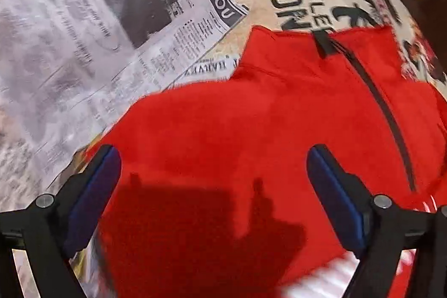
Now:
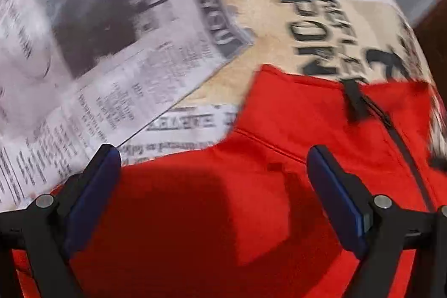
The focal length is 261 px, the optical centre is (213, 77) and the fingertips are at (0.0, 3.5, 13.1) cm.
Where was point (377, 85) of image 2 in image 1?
[343, 32]
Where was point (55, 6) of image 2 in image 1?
[118, 7]
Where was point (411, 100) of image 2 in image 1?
[373, 40]
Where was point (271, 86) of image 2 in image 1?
[261, 40]
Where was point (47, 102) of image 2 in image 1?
[120, 64]
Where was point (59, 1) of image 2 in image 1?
[120, 3]
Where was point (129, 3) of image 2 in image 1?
out of view
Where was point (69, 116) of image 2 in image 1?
[134, 72]
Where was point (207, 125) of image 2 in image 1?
[221, 68]
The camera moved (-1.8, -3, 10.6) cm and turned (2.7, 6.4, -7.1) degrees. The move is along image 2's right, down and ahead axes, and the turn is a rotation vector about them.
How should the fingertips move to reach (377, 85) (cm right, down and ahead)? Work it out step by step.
Same point in image 1: (343, 32)
Lens distortion: too large to triangulate
Depth ≈ 20.2 cm
Right of the camera ≈ 14.9 cm
Down from the camera ≈ 0.7 cm
From the fingertips = (right, down, depth) − fingertips = (14.9, 0.7, 20.2) − (0.0, 3.5, 13.1) = (14.9, -2.8, 7.1) cm
Would closing now pinch that exact spot? no
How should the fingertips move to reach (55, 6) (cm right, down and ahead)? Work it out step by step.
Same point in image 1: (118, 7)
Lens distortion: too large to triangulate
Depth ≈ 13.7 cm
Right of the camera ≈ -9.8 cm
Down from the camera ≈ -4.4 cm
From the fingertips = (right, down, depth) − fingertips = (-9.8, -4.4, 13.7) − (0.0, 3.5, 13.1) = (-9.8, -7.9, 0.6) cm
Would closing now pinch that exact spot? no
